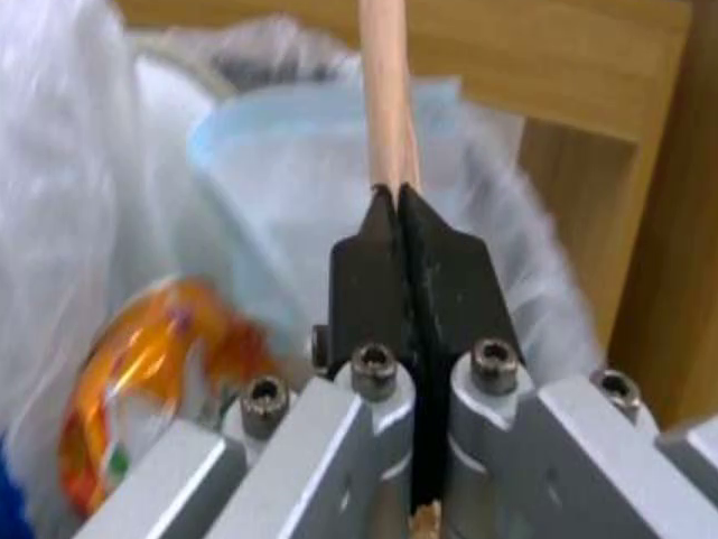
Prompt: Distance of the spot at pixel (492, 104) from camera < 30 cm?
Response: No

Prompt: the camera and the spot at pixel (531, 98) less than 25 cm apart?
Response: No

Prompt: What's the range from the camera to the spot at pixel (646, 128), in cm?
Response: 47.5 cm

Prompt: Need depth of the spot at pixel (655, 77) from the camera. In cm, please.
Response: 46.8 cm

Prompt: How far back from the lens is the spot at pixel (593, 9), in cm?
Response: 45.3 cm

Prompt: Camera distance of the spot at pixel (646, 46), in cm?
Response: 46.2 cm

